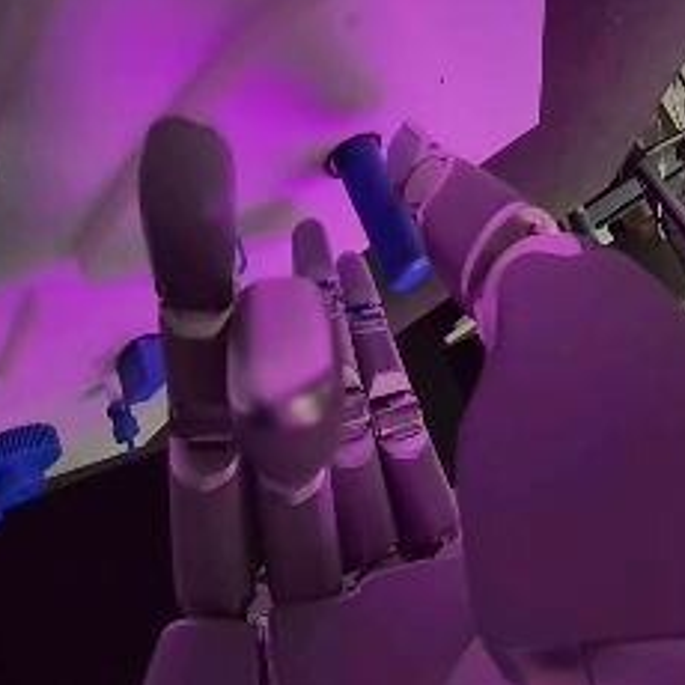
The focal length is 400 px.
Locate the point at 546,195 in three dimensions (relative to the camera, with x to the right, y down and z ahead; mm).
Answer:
(201, -121, 355)

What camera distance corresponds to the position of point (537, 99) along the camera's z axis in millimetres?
173

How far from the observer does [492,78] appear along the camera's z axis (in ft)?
0.461

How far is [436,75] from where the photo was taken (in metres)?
0.124

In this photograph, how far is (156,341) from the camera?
177 millimetres

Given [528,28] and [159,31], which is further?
[528,28]

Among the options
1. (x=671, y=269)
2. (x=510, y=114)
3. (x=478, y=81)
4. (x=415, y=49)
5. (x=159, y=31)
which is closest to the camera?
(x=159, y=31)

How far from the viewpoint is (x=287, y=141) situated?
11.8 centimetres

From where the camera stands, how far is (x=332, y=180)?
14.8 cm

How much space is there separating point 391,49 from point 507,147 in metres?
0.138

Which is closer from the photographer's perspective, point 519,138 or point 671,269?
point 519,138

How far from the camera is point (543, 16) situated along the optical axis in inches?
4.57

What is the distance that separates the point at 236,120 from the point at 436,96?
76 millimetres

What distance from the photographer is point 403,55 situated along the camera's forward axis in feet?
0.358

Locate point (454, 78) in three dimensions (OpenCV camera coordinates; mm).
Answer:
(37, -77, 130)

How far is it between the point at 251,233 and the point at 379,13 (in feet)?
0.267

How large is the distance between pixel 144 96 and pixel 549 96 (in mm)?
193

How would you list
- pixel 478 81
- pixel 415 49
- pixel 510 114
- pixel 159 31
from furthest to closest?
pixel 510 114
pixel 478 81
pixel 415 49
pixel 159 31

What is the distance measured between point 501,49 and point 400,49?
0.048 meters

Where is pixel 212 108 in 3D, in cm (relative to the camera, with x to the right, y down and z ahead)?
(-3.4, -4.5, 9.3)

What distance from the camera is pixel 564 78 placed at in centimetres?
16.7

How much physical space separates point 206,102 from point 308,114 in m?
0.032
